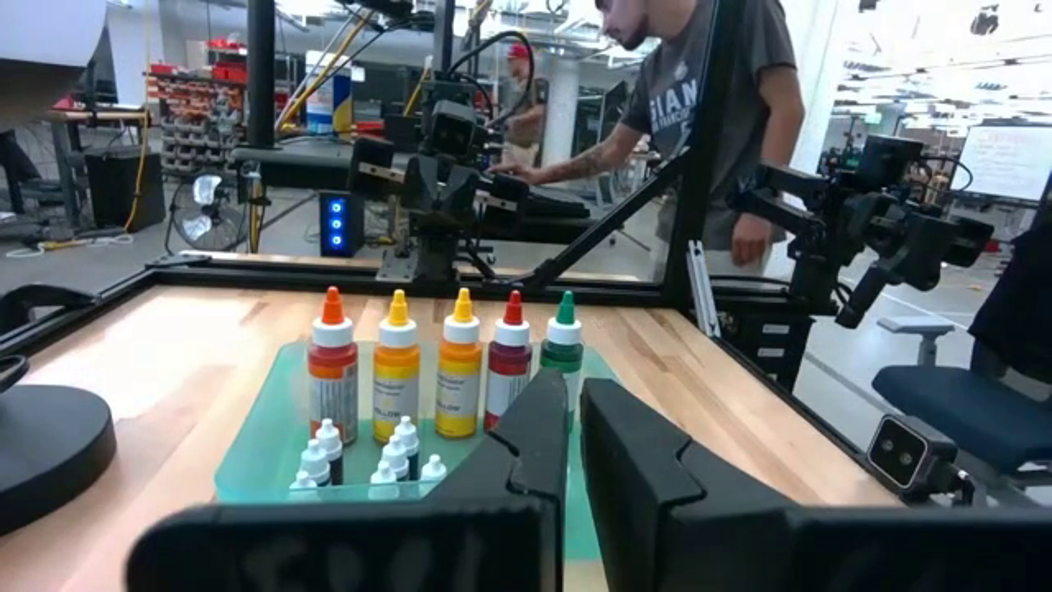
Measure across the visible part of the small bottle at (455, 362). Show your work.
True span ~ 2.8 cm
Edges: (439, 361), (480, 364)
Span in the image = sqrt((480 - 439)**2 + (364 - 361)**2) = 41 px
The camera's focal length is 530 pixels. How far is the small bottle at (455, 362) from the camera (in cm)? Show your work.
Depth = focal length * true span / span in the image = 530 * 2.8 / 41 = 36.2 cm
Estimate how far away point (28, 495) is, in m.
0.268
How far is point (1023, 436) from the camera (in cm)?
104.1
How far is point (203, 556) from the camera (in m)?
0.035
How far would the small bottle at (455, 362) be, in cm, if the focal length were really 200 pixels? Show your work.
Depth = focal length * true span / span in the image = 200 * 2.8 / 41 = 13.7 cm
